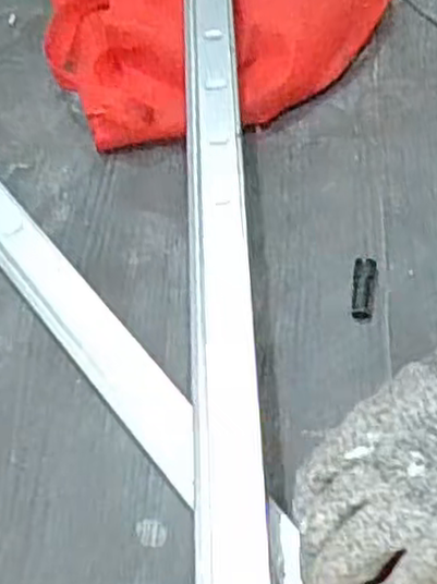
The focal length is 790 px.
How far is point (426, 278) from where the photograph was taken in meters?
0.56

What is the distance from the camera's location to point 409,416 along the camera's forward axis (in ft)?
1.25

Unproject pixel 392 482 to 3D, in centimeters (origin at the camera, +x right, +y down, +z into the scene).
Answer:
(7.9, 8.5, 36.3)

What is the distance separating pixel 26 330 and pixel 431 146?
0.34m

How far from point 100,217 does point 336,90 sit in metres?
0.22

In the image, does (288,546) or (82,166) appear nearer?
(288,546)

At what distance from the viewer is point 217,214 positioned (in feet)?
1.74

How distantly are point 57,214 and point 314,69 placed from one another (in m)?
0.24

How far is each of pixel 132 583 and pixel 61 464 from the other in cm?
8.6

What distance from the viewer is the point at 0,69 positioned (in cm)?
71.1

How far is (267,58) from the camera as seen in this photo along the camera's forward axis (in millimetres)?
623

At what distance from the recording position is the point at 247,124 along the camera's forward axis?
2.026 feet

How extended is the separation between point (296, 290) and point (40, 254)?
0.19 m

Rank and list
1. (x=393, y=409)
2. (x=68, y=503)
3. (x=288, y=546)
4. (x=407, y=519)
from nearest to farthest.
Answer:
(x=407, y=519)
(x=393, y=409)
(x=288, y=546)
(x=68, y=503)

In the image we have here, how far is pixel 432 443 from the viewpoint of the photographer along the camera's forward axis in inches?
14.43

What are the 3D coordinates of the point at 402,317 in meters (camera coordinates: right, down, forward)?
(0.132, 0.018, 0.566)

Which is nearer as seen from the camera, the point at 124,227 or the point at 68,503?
the point at 68,503

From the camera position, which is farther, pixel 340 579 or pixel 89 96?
pixel 89 96

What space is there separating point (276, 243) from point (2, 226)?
20.3cm

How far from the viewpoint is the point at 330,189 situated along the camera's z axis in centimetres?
60.1

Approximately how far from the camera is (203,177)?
54.4cm

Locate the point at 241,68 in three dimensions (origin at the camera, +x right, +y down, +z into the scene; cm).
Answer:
(1.8, -18.0, 62.1)

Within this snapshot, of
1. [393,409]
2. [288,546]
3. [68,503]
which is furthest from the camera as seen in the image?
[68,503]
